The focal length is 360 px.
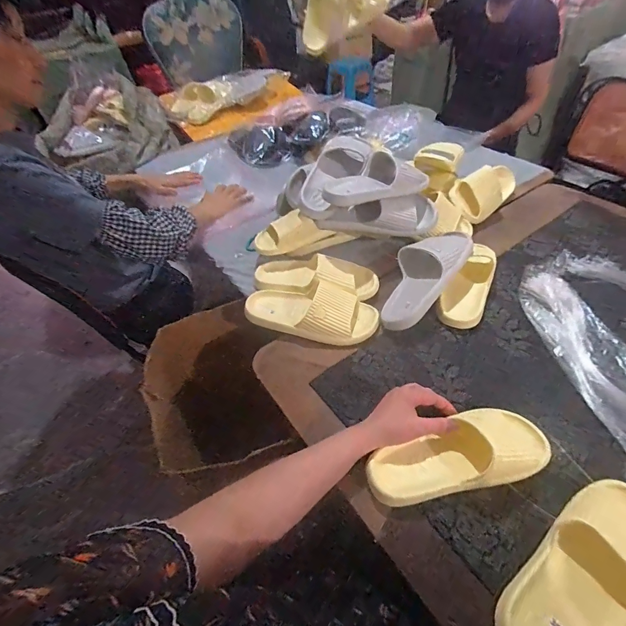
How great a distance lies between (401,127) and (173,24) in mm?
1106

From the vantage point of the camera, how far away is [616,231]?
835mm

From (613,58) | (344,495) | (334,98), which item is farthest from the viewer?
(613,58)

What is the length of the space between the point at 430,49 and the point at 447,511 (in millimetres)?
2225

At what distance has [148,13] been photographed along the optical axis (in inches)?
55.01

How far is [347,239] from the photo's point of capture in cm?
82.8

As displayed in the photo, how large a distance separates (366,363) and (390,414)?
136 millimetres

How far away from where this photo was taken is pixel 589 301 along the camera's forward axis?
2.276ft

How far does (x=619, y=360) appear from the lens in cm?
59.6

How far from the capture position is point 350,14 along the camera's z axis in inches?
42.26

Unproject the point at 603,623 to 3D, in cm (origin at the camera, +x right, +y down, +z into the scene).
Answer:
(29.9, 31.9, 37.0)

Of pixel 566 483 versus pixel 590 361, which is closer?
pixel 566 483

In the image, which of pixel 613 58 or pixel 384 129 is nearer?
pixel 384 129

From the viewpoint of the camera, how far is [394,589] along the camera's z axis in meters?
0.433

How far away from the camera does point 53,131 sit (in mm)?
1291

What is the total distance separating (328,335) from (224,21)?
1.701m

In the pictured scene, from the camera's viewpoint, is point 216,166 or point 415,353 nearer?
point 415,353

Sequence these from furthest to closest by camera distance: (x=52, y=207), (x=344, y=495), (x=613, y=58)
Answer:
1. (x=613, y=58)
2. (x=52, y=207)
3. (x=344, y=495)

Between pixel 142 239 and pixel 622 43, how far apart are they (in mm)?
2652

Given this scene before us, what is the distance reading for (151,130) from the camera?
121.4 centimetres

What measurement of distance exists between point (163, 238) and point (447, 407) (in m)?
0.621

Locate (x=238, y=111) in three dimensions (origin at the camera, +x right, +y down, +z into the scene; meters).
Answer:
(-0.300, -0.812, 1.450)

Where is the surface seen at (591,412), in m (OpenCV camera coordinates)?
(0.419, 0.150, 0.540)
